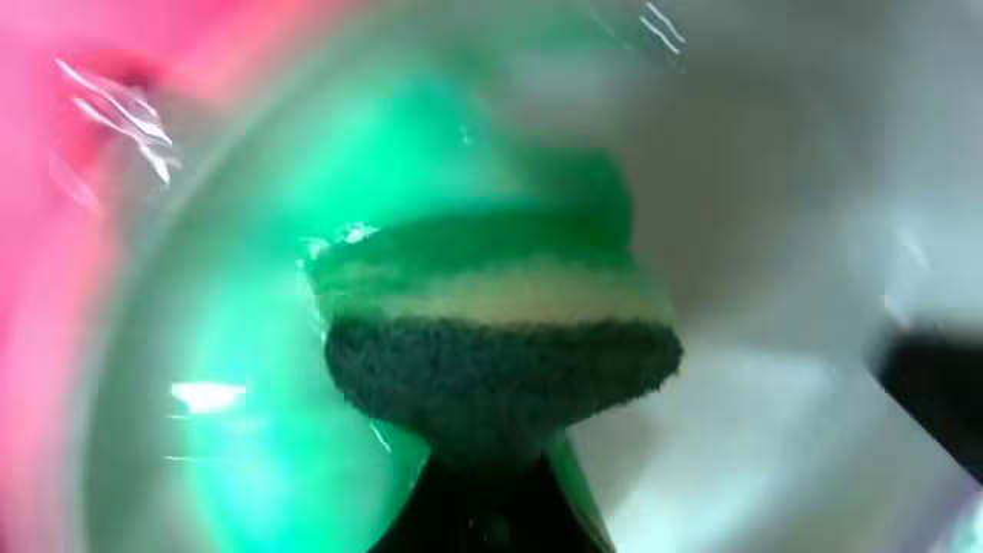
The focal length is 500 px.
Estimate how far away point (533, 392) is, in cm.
8.3
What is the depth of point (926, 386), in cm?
12.8
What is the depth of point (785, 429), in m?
0.123
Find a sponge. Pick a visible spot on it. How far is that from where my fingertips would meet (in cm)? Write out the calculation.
Where the fingertips would meet: at (488, 454), depth ≈ 9.5 cm
Sponge: at (496, 312), depth ≈ 8.4 cm
Forward = object depth - fingertip depth = 8.4 - 9.5 = -1.1 cm
Right of the fingertips ≈ 0.1 cm
Down from the fingertips ≈ -2.8 cm
Total distance = √(forward² + right² + down²) = √((-1.1)² + 0.1² + (-2.8)²) = 3.0 cm
